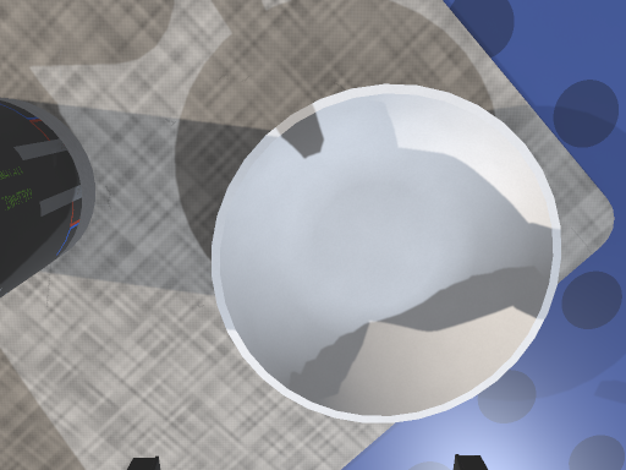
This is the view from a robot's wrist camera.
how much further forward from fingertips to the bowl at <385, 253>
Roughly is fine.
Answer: ~90 millimetres
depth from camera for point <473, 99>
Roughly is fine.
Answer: ~216 millimetres
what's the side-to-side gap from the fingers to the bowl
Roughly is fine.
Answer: 31 millimetres to the right
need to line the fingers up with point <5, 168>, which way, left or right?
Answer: Left
